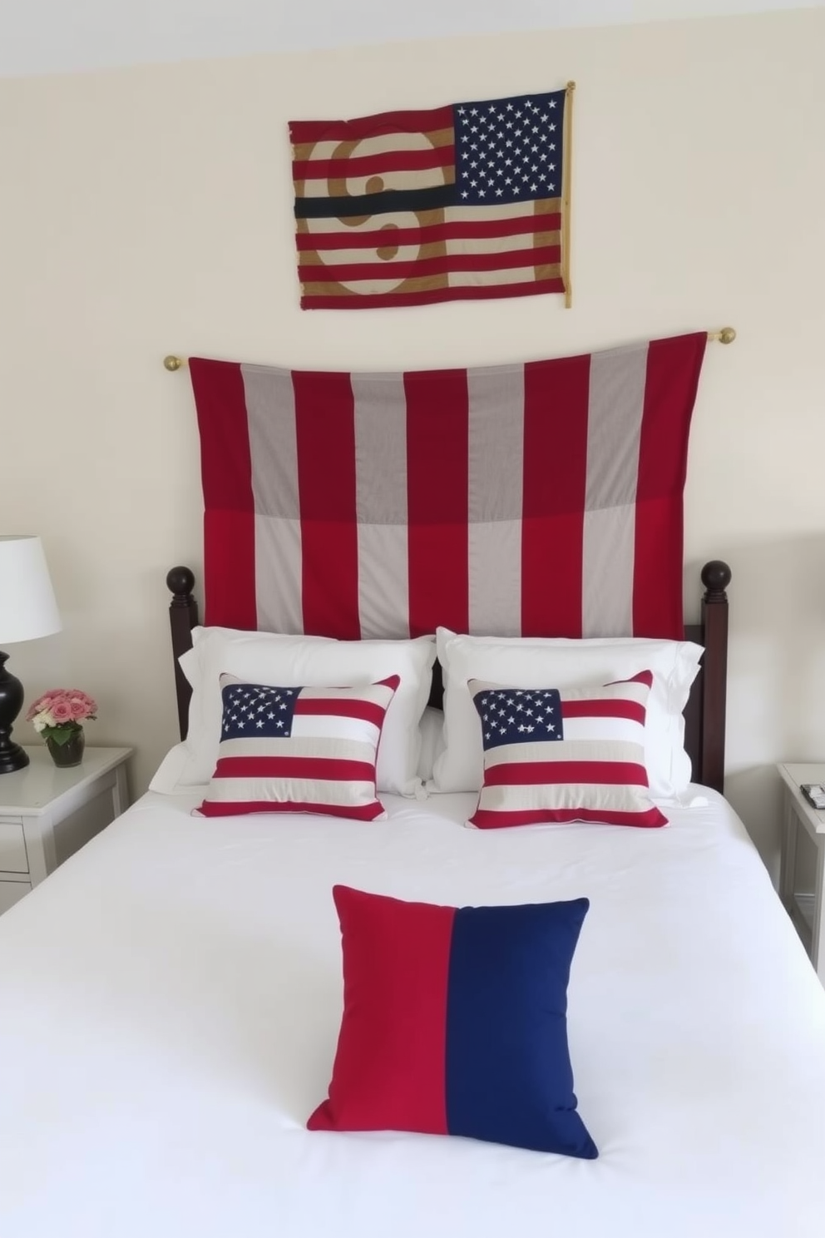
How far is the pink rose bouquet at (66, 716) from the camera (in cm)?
248.4
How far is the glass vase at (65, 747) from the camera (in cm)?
252.3
